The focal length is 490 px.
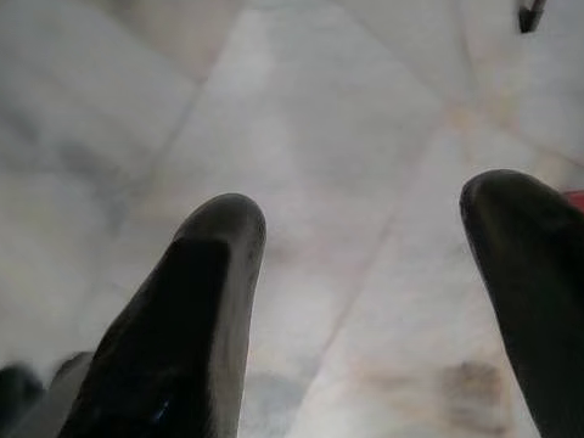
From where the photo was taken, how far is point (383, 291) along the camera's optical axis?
659 mm

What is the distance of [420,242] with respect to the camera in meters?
0.666

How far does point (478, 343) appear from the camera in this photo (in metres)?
0.673

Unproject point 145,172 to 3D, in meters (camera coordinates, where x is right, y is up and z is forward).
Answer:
(-0.193, 0.061, 0.645)

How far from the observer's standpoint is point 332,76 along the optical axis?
2.202 feet

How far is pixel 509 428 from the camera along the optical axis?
0.675 metres

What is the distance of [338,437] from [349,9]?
58.0 centimetres

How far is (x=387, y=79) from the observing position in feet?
2.219

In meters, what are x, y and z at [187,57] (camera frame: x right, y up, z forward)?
(-0.140, 0.217, 0.661)

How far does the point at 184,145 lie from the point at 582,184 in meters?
0.568

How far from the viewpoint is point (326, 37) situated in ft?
2.213

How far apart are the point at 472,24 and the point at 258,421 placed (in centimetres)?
61.6

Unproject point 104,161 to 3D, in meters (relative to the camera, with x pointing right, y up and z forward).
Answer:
(-0.247, 0.076, 0.643)

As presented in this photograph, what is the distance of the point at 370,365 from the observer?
0.656 m

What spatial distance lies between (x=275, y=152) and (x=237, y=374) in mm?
596

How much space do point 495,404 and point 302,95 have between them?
1.630 feet

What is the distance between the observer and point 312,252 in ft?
2.146

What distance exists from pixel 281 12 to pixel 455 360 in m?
0.530
